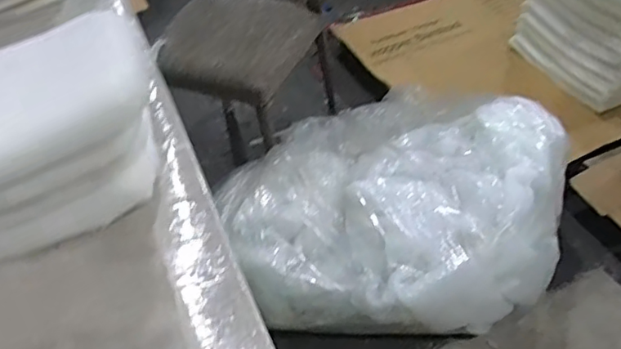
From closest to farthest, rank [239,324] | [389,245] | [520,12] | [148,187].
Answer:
1. [239,324]
2. [148,187]
3. [389,245]
4. [520,12]

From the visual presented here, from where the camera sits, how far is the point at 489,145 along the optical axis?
142.3 centimetres

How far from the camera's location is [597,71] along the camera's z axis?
183.2 centimetres

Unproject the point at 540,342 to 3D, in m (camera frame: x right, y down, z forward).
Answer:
(0.591, 0.433, 1.455)

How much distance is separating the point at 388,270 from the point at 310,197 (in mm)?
317

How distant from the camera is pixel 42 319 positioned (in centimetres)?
73.9

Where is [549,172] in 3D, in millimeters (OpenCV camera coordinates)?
(561, -6, 1337)

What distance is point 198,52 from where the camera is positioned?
154.1 cm

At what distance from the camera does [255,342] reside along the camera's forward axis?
28.33 inches

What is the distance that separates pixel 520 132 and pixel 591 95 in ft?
2.009

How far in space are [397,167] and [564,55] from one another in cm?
88.9

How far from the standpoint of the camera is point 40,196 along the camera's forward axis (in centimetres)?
72.9

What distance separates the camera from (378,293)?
4.219ft

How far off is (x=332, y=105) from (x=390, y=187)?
74.6cm

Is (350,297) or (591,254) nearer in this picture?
(350,297)

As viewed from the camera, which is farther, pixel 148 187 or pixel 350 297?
pixel 350 297

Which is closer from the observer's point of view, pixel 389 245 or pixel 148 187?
pixel 148 187

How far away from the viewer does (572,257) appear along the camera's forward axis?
61.86 inches

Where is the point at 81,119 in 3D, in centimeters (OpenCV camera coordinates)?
(-28.2, -6.7, 68.4)

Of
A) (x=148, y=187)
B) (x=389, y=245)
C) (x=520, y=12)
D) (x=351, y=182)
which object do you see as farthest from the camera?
(x=520, y=12)

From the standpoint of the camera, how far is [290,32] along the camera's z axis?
5.479 feet

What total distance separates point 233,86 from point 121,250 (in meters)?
0.847

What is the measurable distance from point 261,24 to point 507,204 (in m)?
0.909
